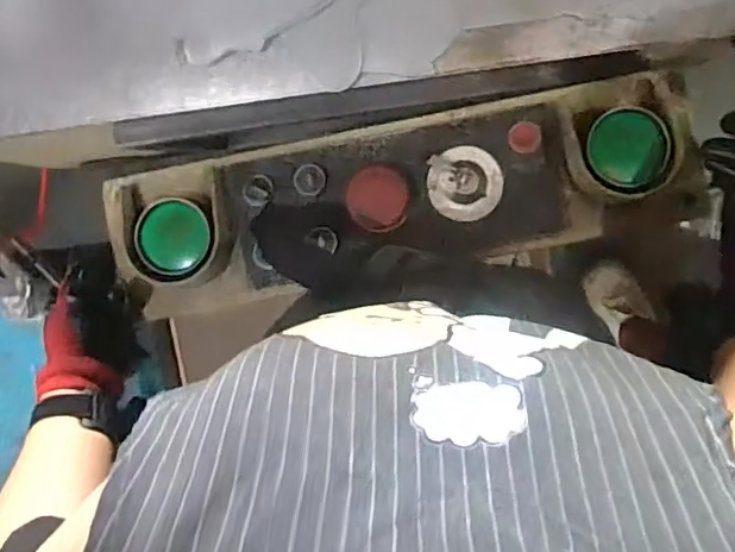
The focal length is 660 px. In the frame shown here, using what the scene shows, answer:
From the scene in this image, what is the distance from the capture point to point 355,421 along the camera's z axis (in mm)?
279

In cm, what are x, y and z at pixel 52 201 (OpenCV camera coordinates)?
(-57.7, -13.6, 121.8)

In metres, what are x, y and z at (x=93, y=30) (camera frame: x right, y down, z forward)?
(-0.224, -0.200, 0.542)

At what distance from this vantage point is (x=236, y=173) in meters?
0.64

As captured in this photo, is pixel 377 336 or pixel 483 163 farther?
pixel 483 163

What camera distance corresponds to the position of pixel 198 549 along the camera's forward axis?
0.790 ft

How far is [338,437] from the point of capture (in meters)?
0.28

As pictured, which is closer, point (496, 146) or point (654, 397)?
point (654, 397)

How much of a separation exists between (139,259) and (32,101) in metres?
0.16

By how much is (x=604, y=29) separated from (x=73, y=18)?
0.43 meters

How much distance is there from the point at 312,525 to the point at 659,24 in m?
0.47

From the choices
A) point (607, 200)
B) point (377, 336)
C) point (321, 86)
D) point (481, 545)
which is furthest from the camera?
point (607, 200)

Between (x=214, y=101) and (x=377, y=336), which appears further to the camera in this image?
(x=214, y=101)

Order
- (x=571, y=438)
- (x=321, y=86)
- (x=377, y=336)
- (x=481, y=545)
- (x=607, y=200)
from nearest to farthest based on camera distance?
(x=481, y=545) → (x=571, y=438) → (x=377, y=336) → (x=321, y=86) → (x=607, y=200)

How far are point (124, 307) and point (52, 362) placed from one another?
3.22 inches

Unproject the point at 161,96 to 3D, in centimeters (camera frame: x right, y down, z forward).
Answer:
(-17.1, -14.9, 55.1)

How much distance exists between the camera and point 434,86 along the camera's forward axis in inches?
28.38

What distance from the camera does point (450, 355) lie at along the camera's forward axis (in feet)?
0.99

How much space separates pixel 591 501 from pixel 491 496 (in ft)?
0.12

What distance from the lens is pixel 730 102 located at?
119.5 cm

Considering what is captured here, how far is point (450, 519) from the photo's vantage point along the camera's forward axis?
248 mm

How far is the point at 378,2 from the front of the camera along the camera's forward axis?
52.0 cm

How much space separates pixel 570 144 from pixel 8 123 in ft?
1.60
